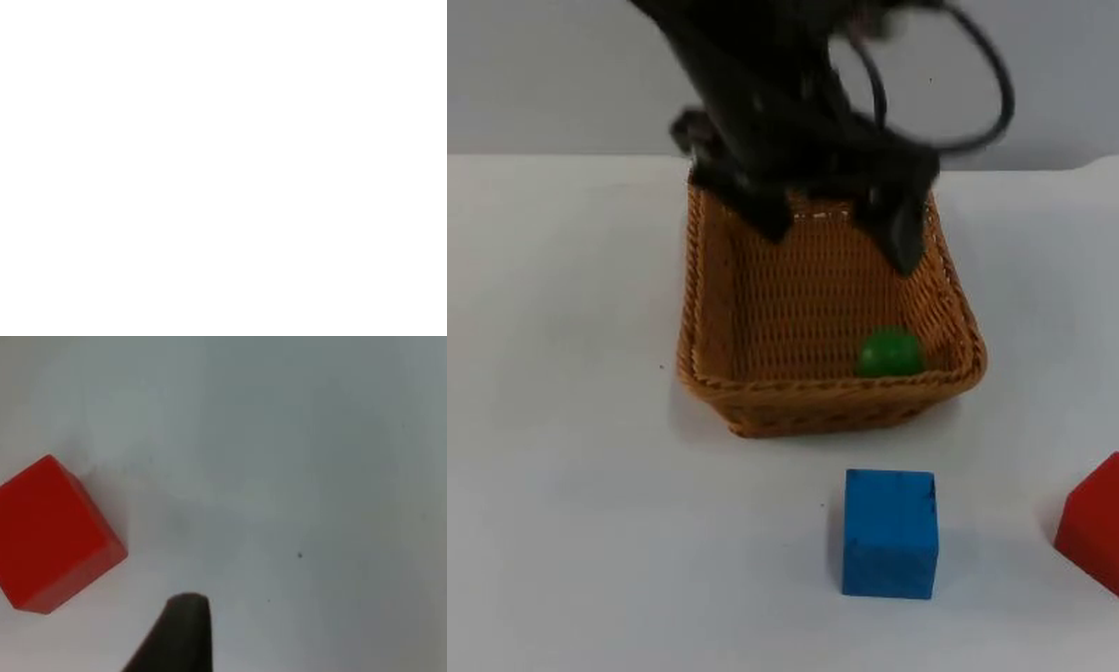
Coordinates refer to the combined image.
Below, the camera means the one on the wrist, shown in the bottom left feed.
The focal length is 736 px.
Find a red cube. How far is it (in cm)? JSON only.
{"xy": [43, 531], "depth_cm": 32.2}
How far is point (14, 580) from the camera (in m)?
0.316
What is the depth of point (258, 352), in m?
0.398
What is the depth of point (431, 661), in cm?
35.0
